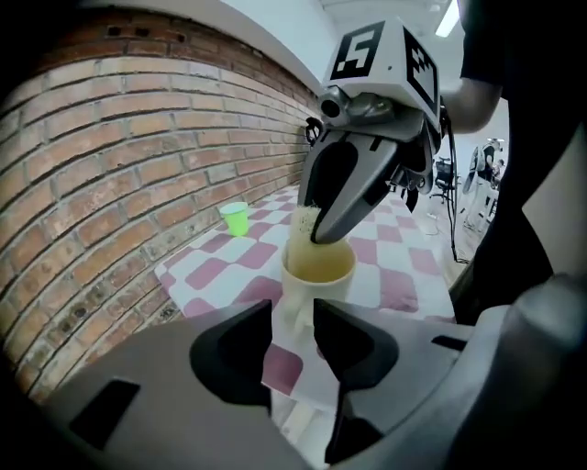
sponge position in the image: column 304, row 221
